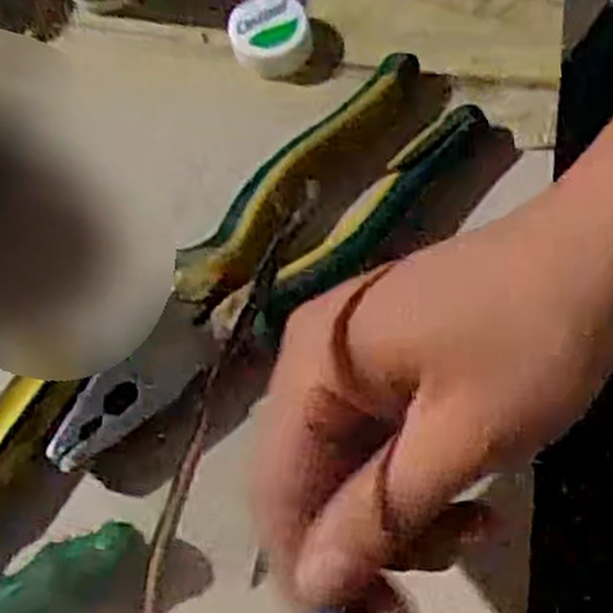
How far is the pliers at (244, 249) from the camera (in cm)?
33.0
